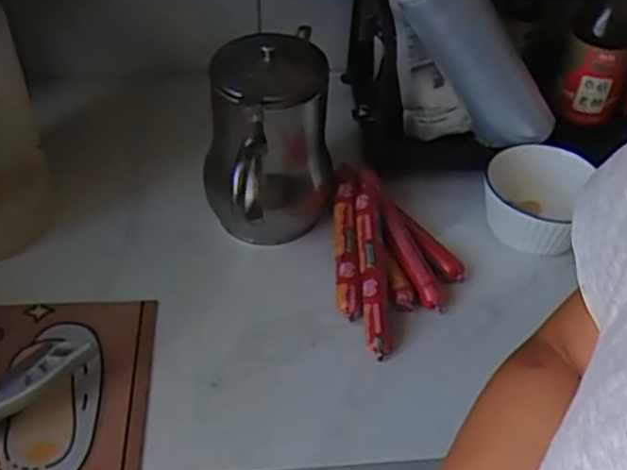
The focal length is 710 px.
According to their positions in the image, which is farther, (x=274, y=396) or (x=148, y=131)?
(x=148, y=131)

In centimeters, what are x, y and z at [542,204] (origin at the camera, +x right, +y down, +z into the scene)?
(22.8, -3.1, 71.3)

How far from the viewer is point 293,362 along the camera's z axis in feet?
1.902

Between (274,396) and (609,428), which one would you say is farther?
(274,396)

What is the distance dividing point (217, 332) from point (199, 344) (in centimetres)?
2.0

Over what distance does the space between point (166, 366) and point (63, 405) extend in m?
0.082

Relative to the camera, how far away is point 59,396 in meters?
0.533

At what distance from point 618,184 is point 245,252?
1.343 ft

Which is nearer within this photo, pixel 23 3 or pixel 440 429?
pixel 440 429

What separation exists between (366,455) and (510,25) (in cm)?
49.4

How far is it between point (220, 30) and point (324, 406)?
0.527m

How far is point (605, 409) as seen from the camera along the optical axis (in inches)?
8.37

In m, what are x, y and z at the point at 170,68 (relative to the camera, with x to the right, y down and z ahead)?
(-0.170, -0.198, 0.845)

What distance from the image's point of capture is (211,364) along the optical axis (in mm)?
576

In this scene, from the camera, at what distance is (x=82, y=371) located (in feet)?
1.814

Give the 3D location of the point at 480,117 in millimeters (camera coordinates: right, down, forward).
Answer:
(166, -117, 715)

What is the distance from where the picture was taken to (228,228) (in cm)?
67.1

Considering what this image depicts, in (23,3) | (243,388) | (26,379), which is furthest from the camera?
(23,3)

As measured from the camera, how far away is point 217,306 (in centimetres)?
62.7

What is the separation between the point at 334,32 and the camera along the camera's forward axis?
39.47 inches

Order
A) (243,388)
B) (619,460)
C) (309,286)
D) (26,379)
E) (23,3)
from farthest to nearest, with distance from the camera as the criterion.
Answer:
(23,3) → (309,286) → (243,388) → (26,379) → (619,460)

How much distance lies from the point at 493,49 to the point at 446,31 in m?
0.050

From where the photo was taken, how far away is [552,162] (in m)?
0.704
